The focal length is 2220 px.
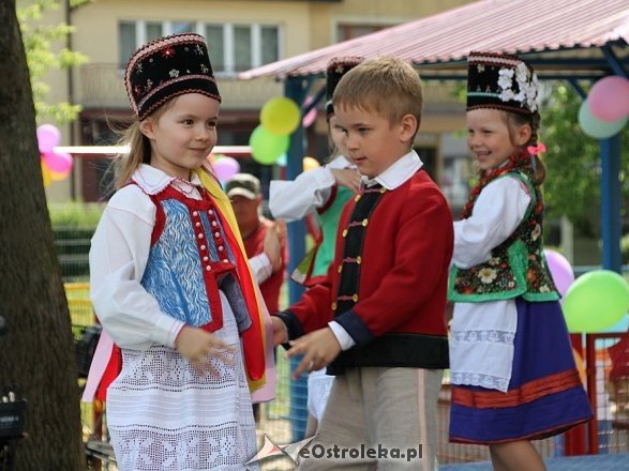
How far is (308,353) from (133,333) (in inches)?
20.2

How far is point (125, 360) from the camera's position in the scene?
19.7 feet

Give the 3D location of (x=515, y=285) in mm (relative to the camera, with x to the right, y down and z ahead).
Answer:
(719, 178, 7902)

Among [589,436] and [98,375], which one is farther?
[589,436]

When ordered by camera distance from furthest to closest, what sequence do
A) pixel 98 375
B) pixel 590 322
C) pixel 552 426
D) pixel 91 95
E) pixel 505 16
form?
1. pixel 91 95
2. pixel 505 16
3. pixel 590 322
4. pixel 552 426
5. pixel 98 375

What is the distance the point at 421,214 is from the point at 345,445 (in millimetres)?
758

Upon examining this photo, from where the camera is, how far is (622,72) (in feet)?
43.7

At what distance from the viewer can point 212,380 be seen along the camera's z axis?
19.7ft

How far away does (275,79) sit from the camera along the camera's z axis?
55.8ft

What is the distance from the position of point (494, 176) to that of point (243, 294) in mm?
2050

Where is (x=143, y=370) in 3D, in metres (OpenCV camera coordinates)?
(-0.46, 0.36, 5.95)

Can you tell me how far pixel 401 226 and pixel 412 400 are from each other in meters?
0.50

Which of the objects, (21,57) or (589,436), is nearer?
(21,57)

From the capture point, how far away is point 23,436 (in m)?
5.24

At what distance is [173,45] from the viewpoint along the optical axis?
20.3 feet

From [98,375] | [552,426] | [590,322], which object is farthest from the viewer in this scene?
[590,322]

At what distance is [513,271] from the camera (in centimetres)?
793

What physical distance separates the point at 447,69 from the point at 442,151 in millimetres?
42987

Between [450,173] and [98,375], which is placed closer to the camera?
[98,375]

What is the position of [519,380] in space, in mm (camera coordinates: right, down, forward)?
(728, 517, 7882)

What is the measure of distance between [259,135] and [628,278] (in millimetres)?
5713

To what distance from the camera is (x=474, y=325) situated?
26.1 ft

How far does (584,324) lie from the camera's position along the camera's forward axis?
12940mm
